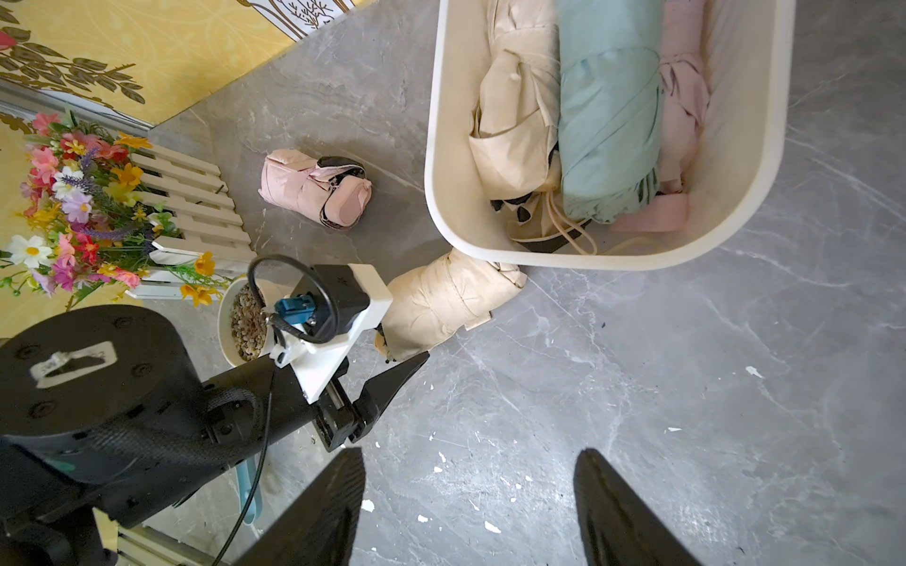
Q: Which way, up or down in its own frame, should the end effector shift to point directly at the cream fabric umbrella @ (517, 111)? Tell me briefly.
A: Move the gripper up.
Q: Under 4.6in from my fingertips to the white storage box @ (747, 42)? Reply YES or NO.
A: NO
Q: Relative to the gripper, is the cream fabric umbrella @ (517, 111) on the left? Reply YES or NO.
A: NO
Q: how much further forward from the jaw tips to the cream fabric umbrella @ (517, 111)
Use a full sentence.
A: The forward offset of the cream fabric umbrella @ (517, 111) from the gripper's fingertips along the gripper's axis is 0.164m.
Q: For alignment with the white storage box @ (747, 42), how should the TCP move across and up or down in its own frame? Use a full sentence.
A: It's 0.137m to the right and 0.118m up in the gripper's frame.
